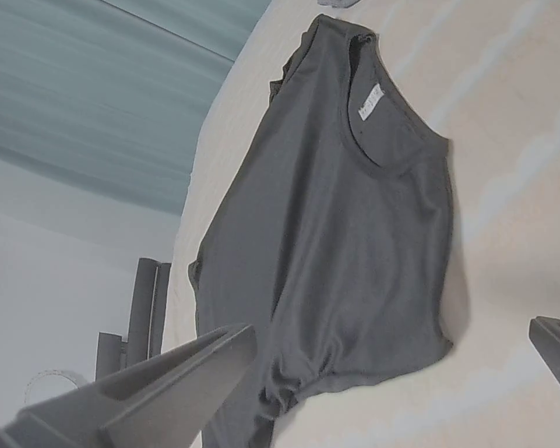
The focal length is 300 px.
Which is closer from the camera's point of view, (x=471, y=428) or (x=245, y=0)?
(x=471, y=428)

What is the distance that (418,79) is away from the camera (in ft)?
0.63

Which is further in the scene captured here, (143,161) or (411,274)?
(143,161)

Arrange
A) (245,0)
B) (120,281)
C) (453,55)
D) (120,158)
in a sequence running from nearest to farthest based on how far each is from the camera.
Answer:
(453,55) → (245,0) → (120,158) → (120,281)

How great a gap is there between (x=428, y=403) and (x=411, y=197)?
12.3 cm

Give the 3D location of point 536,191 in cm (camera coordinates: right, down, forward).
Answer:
(11.5, -1.1, 10.3)

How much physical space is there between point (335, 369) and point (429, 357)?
79 mm

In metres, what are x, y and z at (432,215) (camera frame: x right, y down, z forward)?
(0.084, -0.003, 0.155)

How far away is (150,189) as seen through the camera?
8.339 ft

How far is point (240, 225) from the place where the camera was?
482 millimetres

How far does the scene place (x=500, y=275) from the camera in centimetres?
11.6

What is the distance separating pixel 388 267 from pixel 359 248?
3.4cm

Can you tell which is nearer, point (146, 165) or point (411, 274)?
point (411, 274)

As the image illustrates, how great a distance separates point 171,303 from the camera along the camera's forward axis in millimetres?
1015

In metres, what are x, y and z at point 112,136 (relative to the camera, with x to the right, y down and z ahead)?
(-1.212, -0.560, 2.074)

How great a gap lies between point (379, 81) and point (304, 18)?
0.39 meters

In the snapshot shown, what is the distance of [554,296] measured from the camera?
0.09 metres

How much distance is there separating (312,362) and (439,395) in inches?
4.00

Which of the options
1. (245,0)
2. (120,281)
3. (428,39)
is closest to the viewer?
(428,39)

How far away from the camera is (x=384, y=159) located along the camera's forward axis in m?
0.21

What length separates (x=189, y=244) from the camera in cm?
91.3

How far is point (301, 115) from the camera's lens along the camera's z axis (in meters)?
0.37

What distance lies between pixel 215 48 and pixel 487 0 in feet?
5.59
